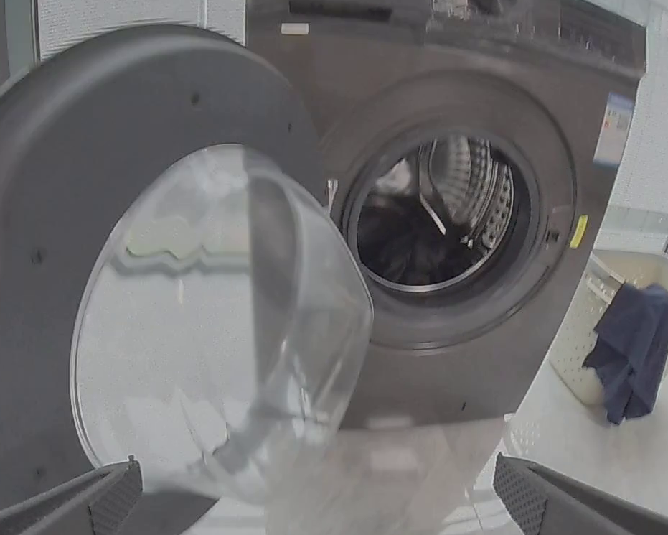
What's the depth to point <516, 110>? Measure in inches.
18.4 inches.
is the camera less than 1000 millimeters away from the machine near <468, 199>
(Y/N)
Y.
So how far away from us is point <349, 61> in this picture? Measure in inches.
16.3 inches.
